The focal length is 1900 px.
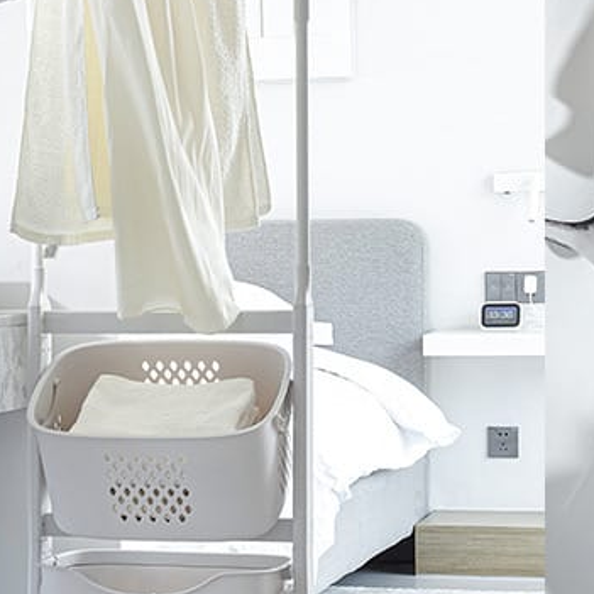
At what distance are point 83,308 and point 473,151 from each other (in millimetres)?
2181

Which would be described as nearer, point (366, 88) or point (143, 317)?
point (143, 317)

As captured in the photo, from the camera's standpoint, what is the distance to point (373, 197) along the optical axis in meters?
4.93

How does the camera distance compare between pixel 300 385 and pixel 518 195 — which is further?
pixel 518 195

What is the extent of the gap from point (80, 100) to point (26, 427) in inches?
19.9

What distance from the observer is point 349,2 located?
16.1ft

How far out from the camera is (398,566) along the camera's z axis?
15.4 feet

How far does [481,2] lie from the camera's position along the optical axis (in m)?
4.84

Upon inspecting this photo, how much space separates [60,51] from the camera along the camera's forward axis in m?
2.54

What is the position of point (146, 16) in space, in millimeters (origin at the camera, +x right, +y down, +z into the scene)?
(-196, -366, 2461)

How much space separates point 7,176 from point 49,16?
15.5 inches

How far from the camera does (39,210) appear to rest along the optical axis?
8.32 ft

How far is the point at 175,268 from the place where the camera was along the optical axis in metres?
2.43

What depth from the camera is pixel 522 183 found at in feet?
15.6

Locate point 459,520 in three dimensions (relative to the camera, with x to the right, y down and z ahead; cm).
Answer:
(39, 54, 466)

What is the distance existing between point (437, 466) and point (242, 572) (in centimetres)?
245

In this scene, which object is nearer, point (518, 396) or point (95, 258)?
point (95, 258)

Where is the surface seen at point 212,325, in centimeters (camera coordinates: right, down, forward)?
(-11, 4, 245)

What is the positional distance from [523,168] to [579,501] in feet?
10.6

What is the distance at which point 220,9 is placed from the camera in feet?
8.38

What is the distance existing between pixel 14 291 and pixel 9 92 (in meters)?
0.30
